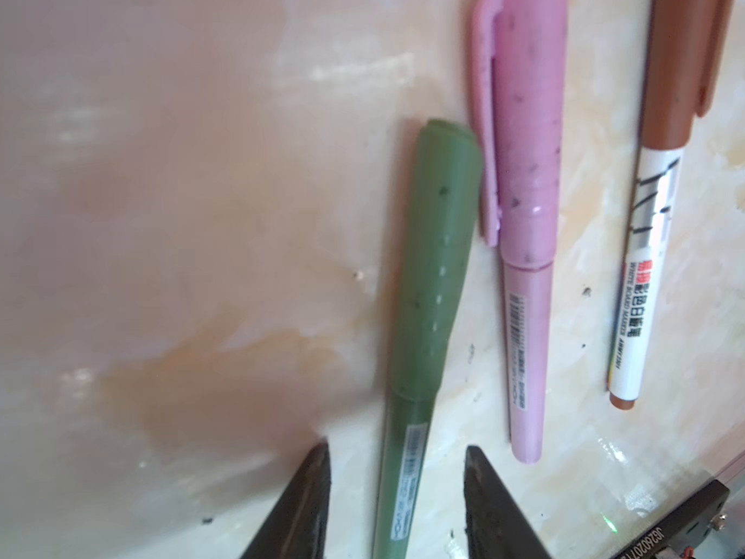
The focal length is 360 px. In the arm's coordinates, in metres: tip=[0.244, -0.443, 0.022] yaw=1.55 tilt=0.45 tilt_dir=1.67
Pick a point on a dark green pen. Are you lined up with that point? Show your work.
Dark green pen: at (437, 274)
Where the gripper would land: (388, 457)
Offset right in the image ~ 0.009 m
Offset up in the image ~ 0.050 m
Image right, in the arm's axes = (cos(yaw), sin(yaw)) = (cos(1.55), sin(1.55)) = (0.021, 1.000)
Image up, in the arm's axes = (-sin(yaw), cos(yaw)) = (-1.000, 0.021)
Move = offset right * image right + offset up * image up = 0.009 * (0.021, 1.000) + 0.050 * (-1.000, 0.021) = (-0.050, 0.010) m
New position = tip + move = (0.244, -0.443) + (-0.050, 0.010) = (0.194, -0.433) m
Distance to move = sqrt((-0.050)**2 + 0.010**2) = 0.051 m
Lined up (within 0.02 m)? 0.051 >= 0.02, so no
